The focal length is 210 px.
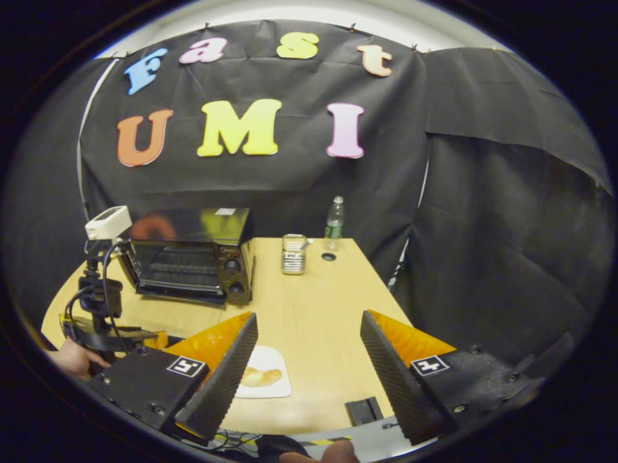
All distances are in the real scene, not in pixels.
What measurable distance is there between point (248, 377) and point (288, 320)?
0.194m

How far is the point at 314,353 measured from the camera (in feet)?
1.175

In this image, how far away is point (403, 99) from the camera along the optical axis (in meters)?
0.777

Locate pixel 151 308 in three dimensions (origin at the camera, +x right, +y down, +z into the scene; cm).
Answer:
(-42.0, 22.9, 39.1)

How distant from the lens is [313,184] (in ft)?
2.937

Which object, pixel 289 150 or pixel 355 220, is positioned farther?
pixel 355 220

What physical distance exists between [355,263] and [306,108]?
2.518 ft

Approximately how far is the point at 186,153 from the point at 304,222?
0.663m

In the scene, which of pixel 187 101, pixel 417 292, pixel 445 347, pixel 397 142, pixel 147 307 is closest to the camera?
pixel 445 347

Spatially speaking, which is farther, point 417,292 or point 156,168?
point 417,292

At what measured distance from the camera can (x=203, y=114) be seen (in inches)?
26.95

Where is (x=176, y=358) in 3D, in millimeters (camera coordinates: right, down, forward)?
(-62, 67, 63)

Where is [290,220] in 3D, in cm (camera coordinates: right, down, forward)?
(-8.7, -5.5, 94.0)

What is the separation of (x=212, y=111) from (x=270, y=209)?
604 mm

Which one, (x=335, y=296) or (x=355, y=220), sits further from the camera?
(x=355, y=220)

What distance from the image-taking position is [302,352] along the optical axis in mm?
358

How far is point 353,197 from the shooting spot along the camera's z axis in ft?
3.125

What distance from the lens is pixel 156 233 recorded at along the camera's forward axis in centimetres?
40.2

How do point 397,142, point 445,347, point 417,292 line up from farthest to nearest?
point 417,292 → point 397,142 → point 445,347

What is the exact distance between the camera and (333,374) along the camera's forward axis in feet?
0.998

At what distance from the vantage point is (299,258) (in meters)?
0.632

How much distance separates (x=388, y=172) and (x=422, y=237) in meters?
0.437

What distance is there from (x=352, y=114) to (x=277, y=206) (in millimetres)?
606
